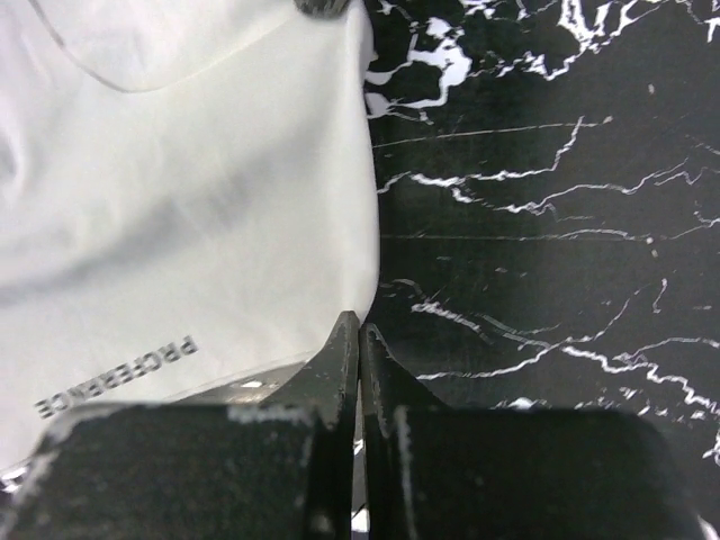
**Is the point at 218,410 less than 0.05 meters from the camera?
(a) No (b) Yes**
b

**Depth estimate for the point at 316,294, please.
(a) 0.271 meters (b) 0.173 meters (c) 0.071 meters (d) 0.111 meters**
b

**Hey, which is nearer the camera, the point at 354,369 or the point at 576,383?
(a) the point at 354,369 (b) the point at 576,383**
a

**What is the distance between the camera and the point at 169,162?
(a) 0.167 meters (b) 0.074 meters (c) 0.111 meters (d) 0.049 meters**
a

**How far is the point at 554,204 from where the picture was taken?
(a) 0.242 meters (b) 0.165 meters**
b

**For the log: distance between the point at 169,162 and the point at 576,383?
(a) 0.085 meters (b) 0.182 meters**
b

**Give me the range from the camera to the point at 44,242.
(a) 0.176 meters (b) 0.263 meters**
a

